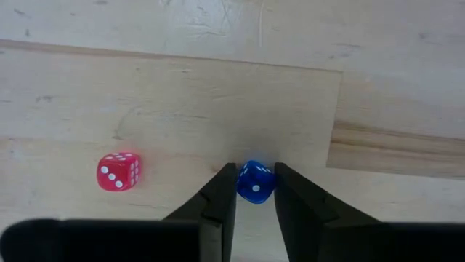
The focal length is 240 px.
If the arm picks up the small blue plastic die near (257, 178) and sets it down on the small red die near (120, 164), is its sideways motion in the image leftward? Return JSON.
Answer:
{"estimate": "yes"}
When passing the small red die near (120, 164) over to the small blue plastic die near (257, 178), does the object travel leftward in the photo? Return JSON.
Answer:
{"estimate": "no"}
